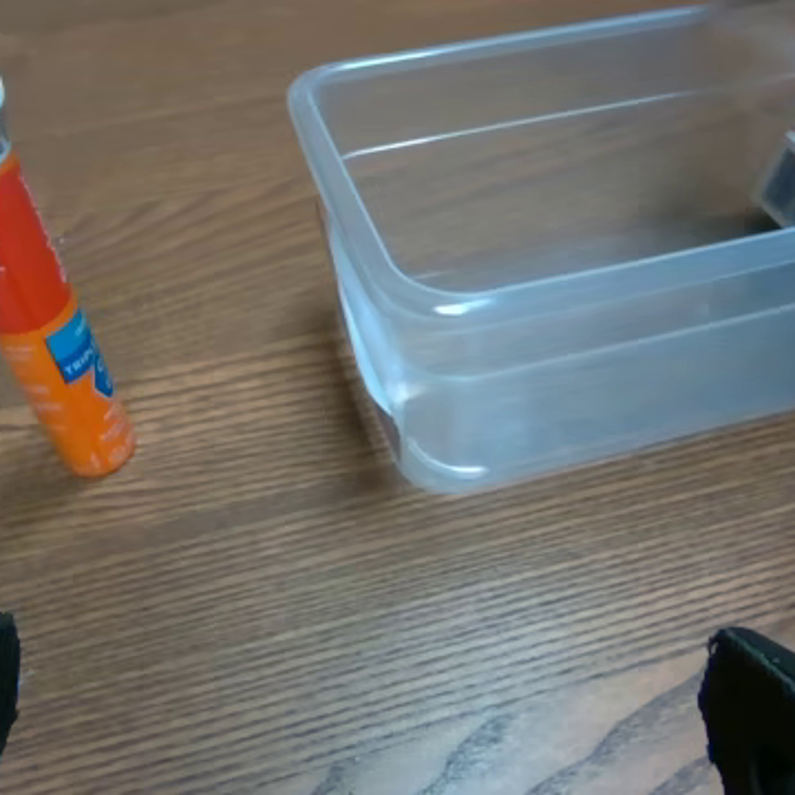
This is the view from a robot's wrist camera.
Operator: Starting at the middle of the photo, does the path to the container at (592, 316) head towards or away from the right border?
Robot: towards
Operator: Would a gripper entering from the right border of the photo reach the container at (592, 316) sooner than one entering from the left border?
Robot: yes
